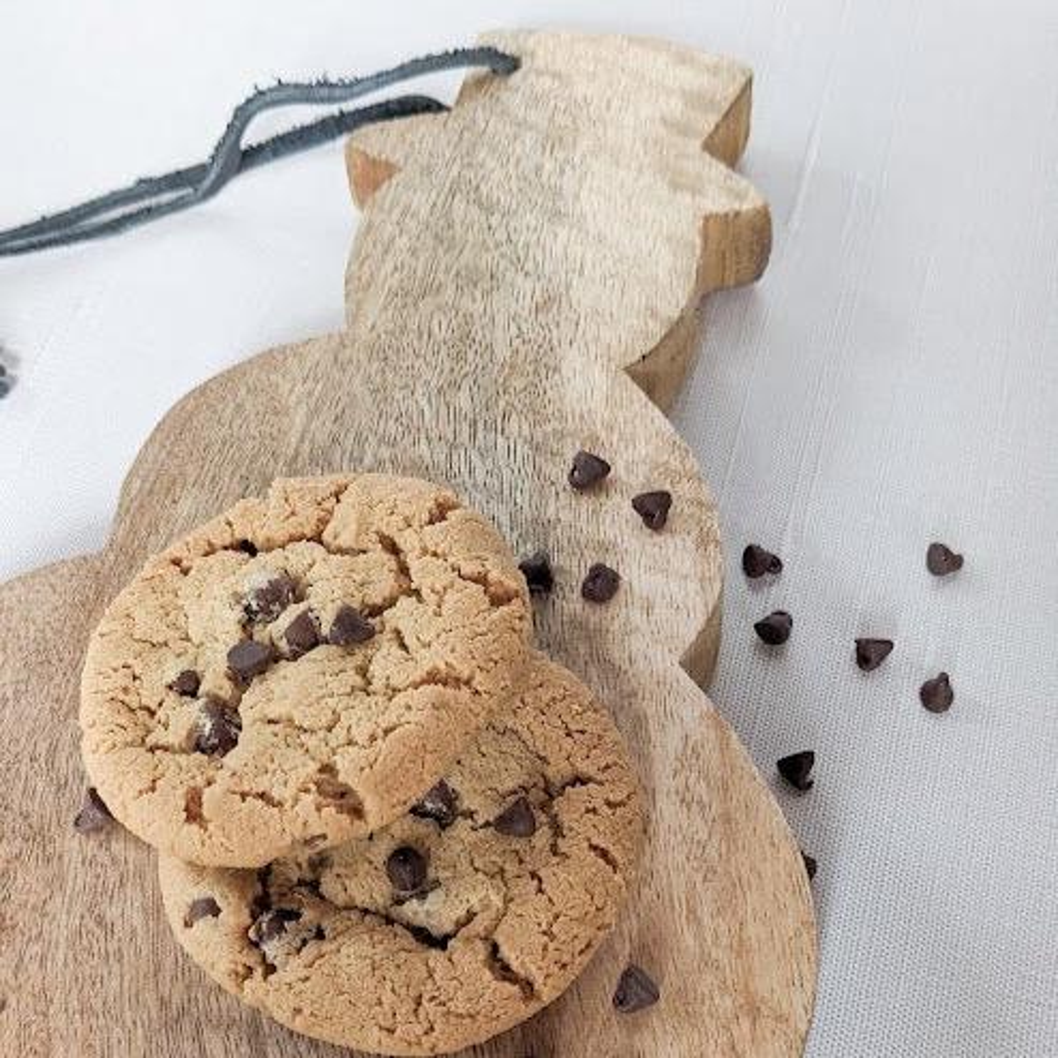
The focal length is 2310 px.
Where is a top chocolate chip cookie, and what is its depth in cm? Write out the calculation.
Location: (300, 667)
Edges: (99, 787), (506, 547)
Apparent size = sqrt((506 - 99)**2 + (787 - 547)**2) = 472 px
Physical size ~ 7.9 cm
Distance = focal length * physical size / apparent size = 2310 * 7.9 / 472 = 38.7 cm
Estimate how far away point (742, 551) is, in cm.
47.4
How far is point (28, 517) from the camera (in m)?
0.484
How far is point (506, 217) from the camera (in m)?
0.500
